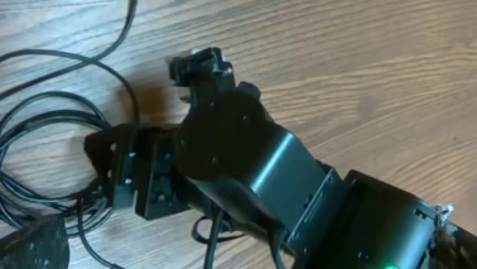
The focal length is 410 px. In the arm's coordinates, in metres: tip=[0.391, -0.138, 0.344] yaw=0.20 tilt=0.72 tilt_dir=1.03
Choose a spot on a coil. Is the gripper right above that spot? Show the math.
Coil: at (15, 131)
Spot straight below the gripper: (69, 142)
Offset right in the image ≈ -0.046 m
Offset up in the image ≈ 0.011 m
Image right, in the arm's axes = (cos(yaw), sin(yaw)) = (cos(0.20), sin(0.20)) = (0.980, 0.199)
Image up, in the arm's axes = (-sin(yaw), cos(yaw)) = (-0.199, 0.980)
Move = offset right × image right + offset up × image up = -0.046 × (0.980, 0.199) + 0.011 × (-0.199, 0.980) = (-0.047, 0.002) m
Target = tip + move = (0.391, -0.138) + (-0.047, 0.002) = (0.344, -0.136) m
Distance to move = √((-0.047)² + 0.002²) = 0.047 m
Lined up (within 0.02 m)? 0.047 ≥ 0.02, so no
